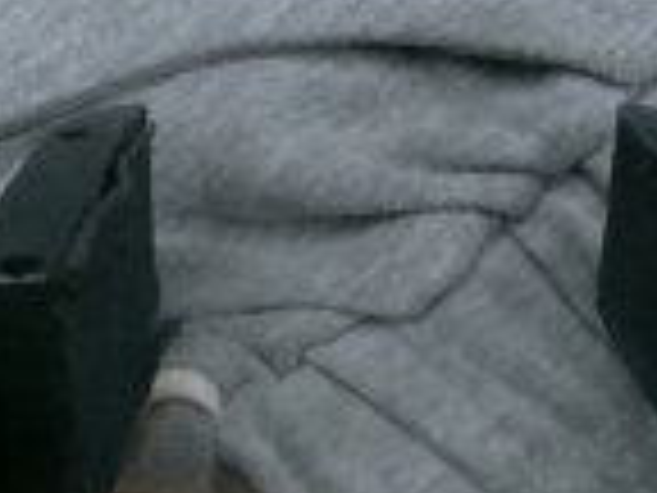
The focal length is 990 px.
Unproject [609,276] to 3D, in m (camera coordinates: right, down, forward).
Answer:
(0.026, 0.003, 0.096)

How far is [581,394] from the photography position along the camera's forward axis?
9.5 cm

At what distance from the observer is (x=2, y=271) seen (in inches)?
2.70

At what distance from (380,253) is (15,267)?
0.129 feet

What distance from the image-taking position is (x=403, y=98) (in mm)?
105

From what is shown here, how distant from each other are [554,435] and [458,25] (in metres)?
0.044

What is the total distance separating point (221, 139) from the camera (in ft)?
0.329

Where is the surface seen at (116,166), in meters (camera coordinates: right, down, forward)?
(-0.018, -0.007, 0.085)

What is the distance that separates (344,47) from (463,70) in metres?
0.013

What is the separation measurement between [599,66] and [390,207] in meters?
0.029

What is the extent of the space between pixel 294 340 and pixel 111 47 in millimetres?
38

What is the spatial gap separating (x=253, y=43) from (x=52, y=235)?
4.2cm

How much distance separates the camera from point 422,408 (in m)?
0.093

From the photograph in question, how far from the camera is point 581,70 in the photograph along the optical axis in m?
0.108

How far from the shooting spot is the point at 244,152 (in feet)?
0.327

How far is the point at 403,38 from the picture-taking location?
4.23 inches

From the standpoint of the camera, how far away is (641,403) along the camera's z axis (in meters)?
0.095

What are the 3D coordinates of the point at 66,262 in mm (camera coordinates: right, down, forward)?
(-19, 1, 70)
